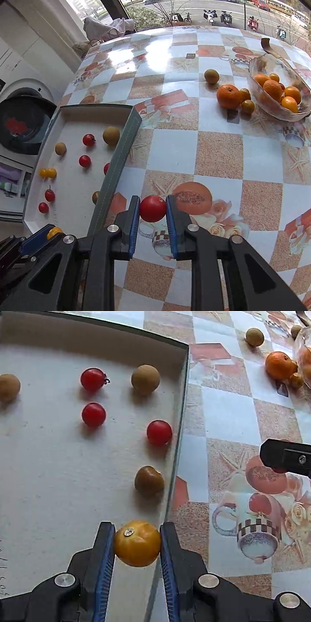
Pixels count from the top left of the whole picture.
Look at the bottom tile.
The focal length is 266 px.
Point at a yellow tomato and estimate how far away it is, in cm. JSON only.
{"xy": [137, 543], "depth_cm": 11.1}
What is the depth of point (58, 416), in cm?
22.1
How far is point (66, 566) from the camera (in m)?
0.176
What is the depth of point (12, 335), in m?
0.252
